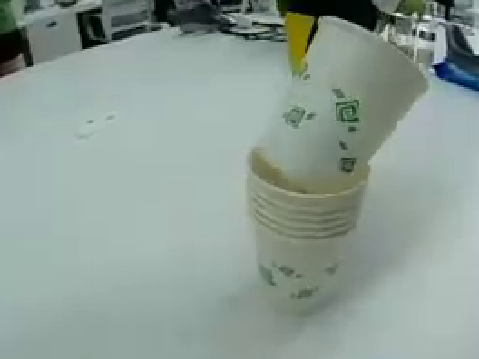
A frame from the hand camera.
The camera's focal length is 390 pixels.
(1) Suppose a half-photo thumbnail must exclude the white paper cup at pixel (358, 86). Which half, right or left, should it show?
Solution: Left
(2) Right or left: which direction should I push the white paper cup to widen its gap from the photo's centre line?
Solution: Right
